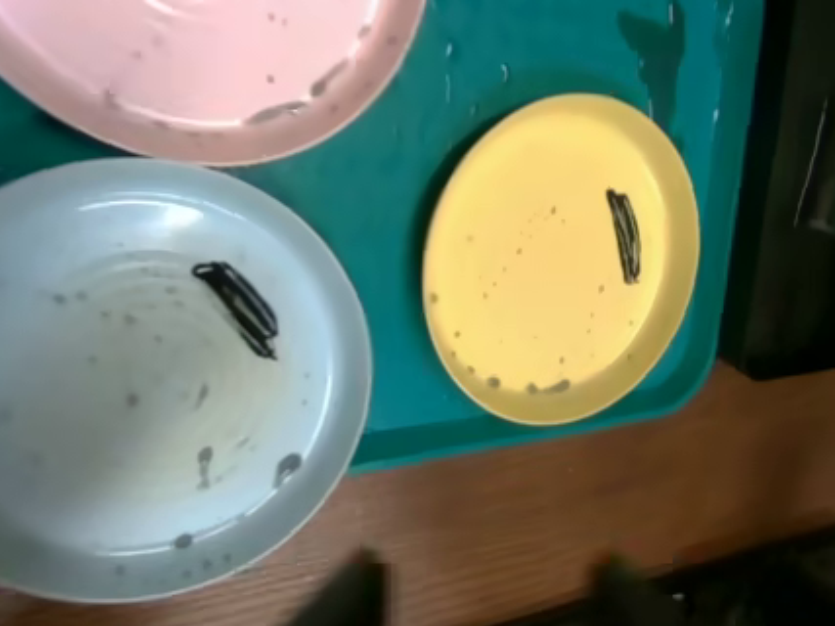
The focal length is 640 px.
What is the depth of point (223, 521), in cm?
30.4
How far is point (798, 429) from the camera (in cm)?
54.4
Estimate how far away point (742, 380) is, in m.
0.491
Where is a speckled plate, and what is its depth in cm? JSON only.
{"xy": [108, 452], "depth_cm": 27.2}
